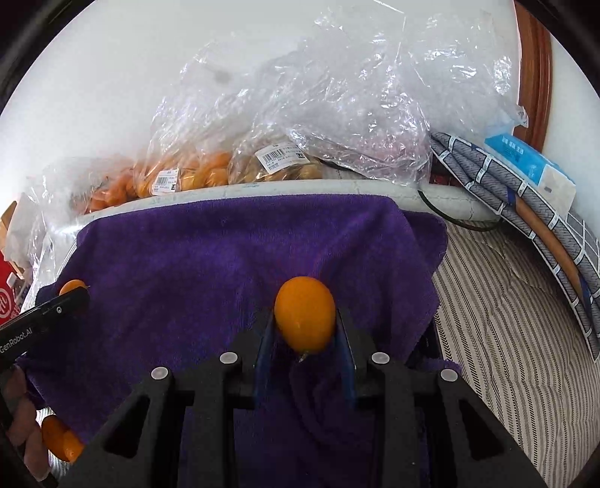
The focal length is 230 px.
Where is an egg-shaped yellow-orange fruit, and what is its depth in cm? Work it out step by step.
Location: (305, 305)
Endpoints: (274, 314), (335, 314)
Apparent span = 335 − 274 = 61 px
Actual span ≈ 2.9 cm
Distance from the camera = focal length × actual span ÷ apparent span = 230 × 2.9 ÷ 61 = 10.9 cm
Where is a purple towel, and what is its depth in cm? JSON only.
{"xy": [178, 278], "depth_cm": 16.7}
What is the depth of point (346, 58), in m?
0.176
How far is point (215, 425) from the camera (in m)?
0.046
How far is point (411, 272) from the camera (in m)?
0.124
